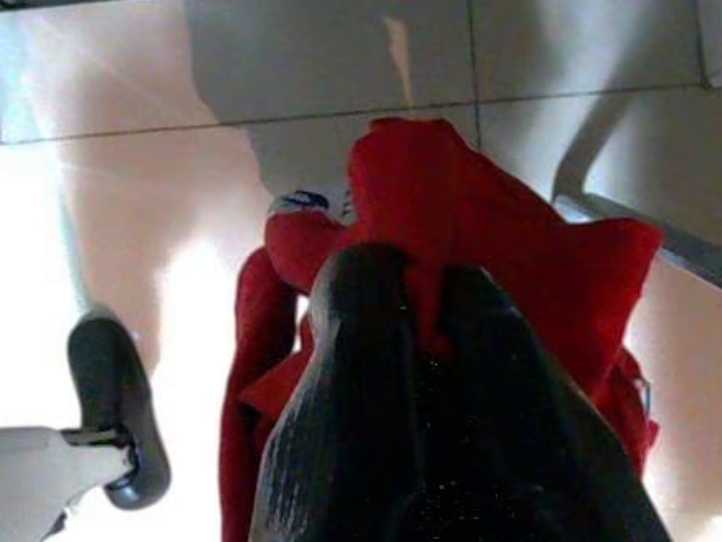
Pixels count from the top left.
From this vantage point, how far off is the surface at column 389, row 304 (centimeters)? Estimated at 7.4 centimeters.
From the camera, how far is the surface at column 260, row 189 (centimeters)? Estimated at 63.9 centimeters.
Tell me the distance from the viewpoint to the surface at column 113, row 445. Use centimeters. Looks like 60.7 centimeters.
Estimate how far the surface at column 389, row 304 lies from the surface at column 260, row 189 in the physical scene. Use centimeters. My estimate is 58.0 centimeters.
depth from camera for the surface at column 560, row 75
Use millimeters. Somewhere near 620 millimeters.
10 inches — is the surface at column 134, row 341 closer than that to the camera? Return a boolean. False
